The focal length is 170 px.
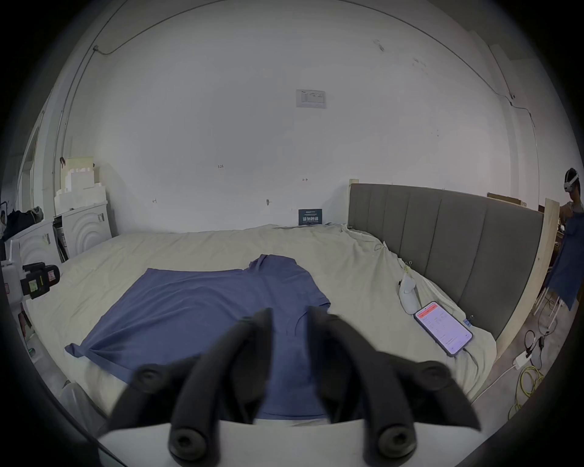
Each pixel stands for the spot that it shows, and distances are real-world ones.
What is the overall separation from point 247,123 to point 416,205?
1.160 m

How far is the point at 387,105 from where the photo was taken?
1.046 m

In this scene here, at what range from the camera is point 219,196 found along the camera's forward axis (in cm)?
118.2

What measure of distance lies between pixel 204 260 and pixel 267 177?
748 millimetres

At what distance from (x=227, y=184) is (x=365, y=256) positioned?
102.4cm

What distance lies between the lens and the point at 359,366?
4.8 cm

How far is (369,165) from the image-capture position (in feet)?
3.927

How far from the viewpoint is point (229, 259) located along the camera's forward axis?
68.9cm

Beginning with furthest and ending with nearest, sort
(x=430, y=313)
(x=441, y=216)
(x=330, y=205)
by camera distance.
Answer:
(x=330, y=205) > (x=441, y=216) > (x=430, y=313)

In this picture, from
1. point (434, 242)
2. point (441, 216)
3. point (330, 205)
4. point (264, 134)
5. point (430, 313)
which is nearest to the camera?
point (430, 313)

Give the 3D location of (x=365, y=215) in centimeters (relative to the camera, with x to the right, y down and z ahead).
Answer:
(40.3, -10.4, 89.3)

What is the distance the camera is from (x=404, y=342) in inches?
10.56

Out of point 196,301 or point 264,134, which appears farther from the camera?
point 264,134

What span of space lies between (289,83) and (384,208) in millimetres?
1131

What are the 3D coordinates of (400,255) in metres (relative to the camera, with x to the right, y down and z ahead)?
(0.417, 0.083, 0.580)

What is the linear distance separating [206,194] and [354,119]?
1.260 m

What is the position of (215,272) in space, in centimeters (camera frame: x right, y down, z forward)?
(-27.5, 13.7, 56.9)

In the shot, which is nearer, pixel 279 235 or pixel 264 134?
pixel 279 235

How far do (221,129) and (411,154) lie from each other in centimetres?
156.4

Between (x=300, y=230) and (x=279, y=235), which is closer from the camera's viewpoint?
(x=279, y=235)

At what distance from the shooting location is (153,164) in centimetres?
104.7

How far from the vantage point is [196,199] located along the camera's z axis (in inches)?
45.99

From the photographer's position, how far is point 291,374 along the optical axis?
9.18 inches
